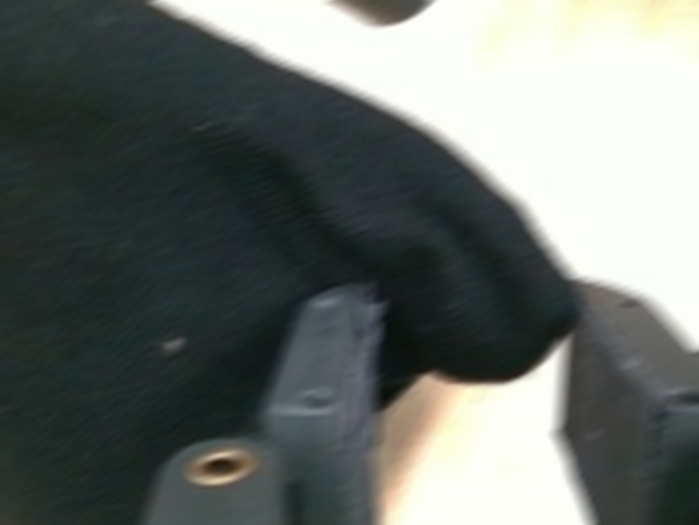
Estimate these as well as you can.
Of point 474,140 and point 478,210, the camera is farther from point 474,140.
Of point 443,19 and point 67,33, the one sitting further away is point 443,19.
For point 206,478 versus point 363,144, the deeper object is point 363,144.
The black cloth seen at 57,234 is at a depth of 10.8 centimeters.
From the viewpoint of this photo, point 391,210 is 9.0 centimeters away.
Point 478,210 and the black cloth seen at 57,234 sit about 5.9 centimeters from each other.
